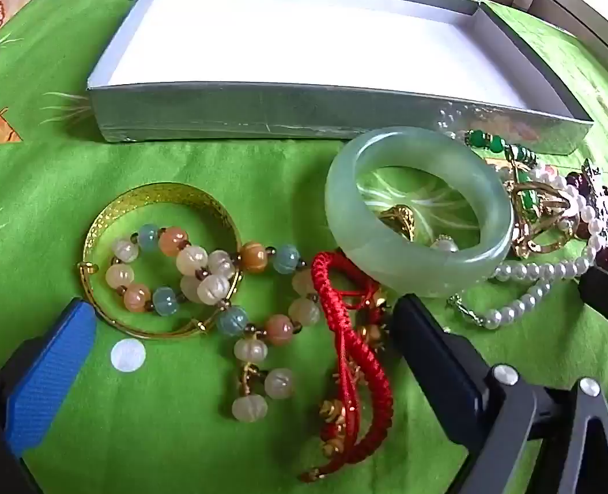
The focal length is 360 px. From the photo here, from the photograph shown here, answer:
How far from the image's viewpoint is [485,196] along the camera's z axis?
0.135m

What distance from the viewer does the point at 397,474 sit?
0.097 metres

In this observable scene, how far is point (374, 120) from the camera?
0.498ft

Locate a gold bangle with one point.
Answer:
[159, 198]

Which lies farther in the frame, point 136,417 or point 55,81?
point 55,81

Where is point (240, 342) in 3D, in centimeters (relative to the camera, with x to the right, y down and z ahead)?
(-1.9, 3.1, 10.9)

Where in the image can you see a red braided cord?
[347,342]

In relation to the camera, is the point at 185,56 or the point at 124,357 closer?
the point at 124,357

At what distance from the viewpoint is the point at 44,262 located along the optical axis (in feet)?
0.366

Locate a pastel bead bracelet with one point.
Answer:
[219,283]

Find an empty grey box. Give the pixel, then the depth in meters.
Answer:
(188, 112), 0.135 meters

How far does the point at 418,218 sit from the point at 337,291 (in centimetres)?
5.5

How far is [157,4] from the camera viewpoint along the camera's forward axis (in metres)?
0.199

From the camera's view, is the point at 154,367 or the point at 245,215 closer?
the point at 154,367

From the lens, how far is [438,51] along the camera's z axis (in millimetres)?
228

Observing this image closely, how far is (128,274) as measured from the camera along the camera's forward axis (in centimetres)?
11.3

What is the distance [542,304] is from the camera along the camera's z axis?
13.4cm

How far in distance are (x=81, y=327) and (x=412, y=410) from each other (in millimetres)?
111

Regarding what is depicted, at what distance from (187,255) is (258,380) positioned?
46mm

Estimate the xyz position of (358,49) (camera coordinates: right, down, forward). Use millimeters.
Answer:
(40, -128, 208)

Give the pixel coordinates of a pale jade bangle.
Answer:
(419, 267)
